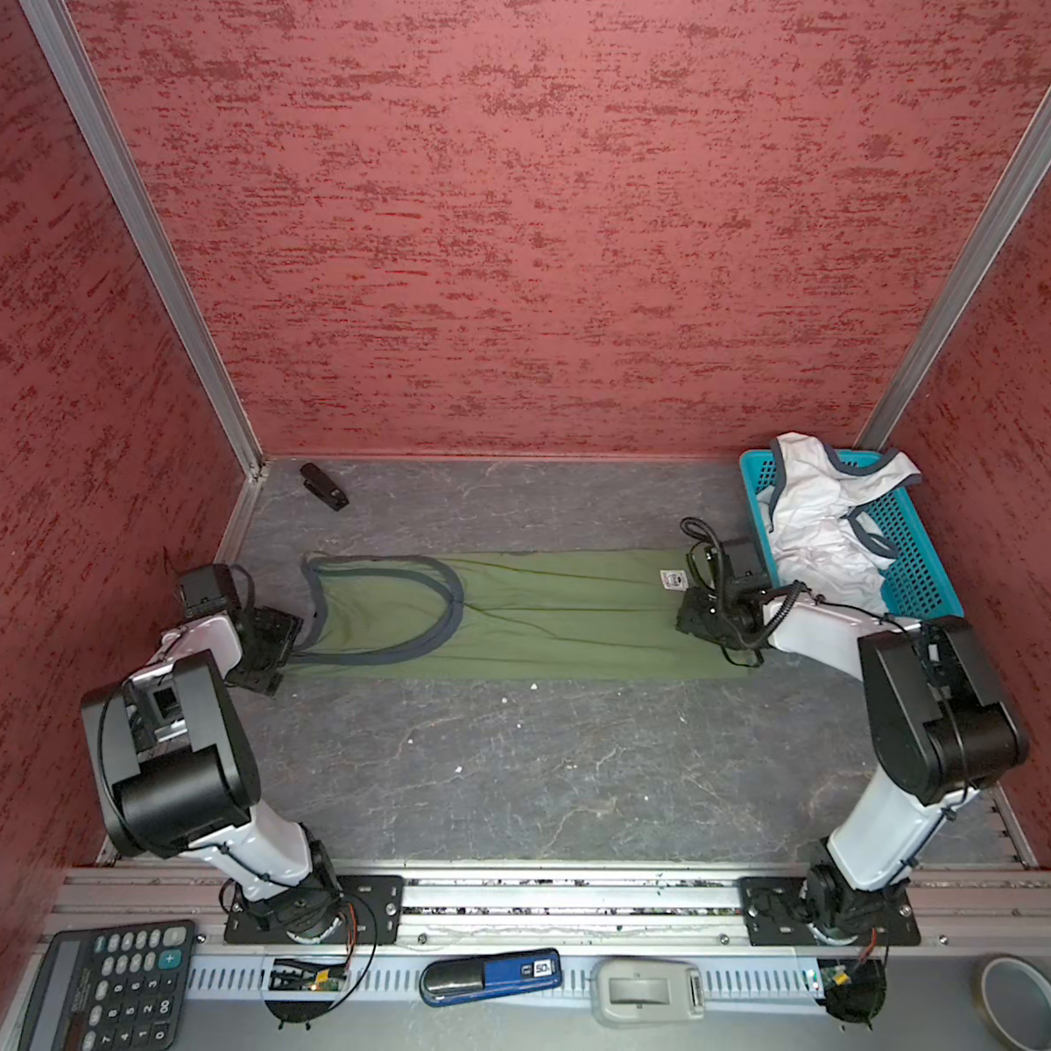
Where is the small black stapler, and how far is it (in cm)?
(313, 477), 117.1 cm
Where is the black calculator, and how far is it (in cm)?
(95, 981), 68.6 cm
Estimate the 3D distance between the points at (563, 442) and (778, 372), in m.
0.407
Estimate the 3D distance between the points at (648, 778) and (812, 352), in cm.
75.4
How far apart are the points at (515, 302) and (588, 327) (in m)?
0.128
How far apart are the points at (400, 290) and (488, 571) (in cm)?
46.6
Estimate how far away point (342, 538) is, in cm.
111.9
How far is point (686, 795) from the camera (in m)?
0.847
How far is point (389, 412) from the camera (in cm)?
119.1
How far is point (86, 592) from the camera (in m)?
0.805
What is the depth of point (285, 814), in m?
0.832
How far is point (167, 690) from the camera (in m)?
0.504
